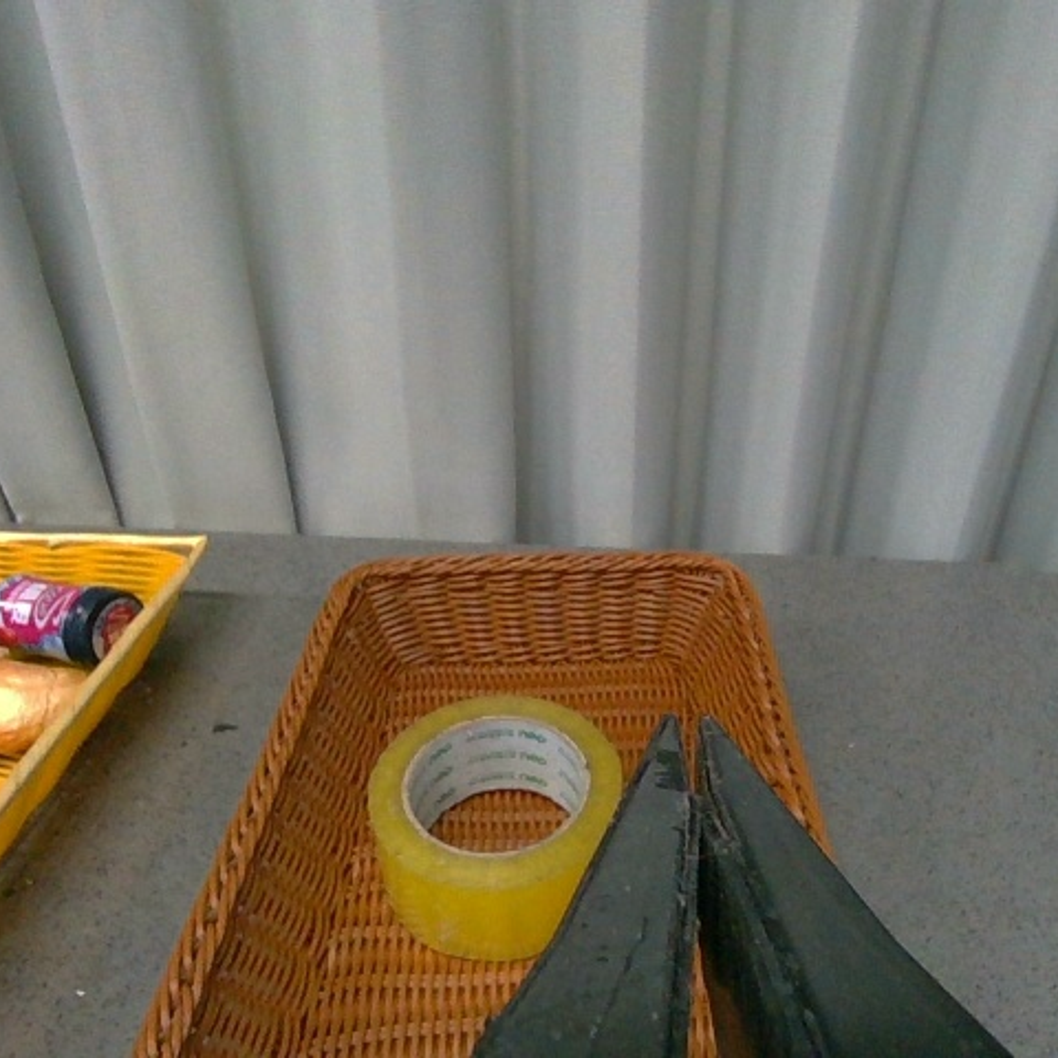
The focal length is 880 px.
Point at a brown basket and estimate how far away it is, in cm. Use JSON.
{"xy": [294, 959], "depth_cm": 34.9}
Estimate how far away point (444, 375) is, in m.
0.586
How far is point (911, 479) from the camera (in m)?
0.655
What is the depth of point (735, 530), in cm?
69.1
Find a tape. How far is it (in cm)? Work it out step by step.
Position in the image: (417, 776)
Edges: (419, 938), (539, 700)
Size in pixels = sqrt((539 - 419)**2 + (938 - 700)**2) = 267 px
Real size ~ 11.5 cm
Distance from the camera = focal length * real size / size in pixels = 880 * 11.5 / 267 = 37.9 cm
